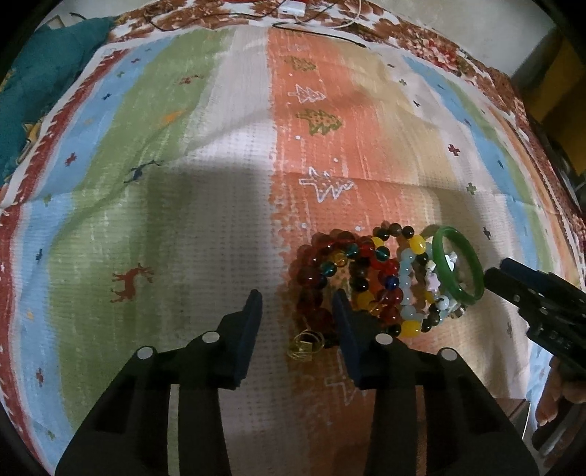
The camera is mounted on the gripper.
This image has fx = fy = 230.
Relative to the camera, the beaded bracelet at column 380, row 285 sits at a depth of 13.4 centimetres.
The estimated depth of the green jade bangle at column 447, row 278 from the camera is 13.5 centimetres.
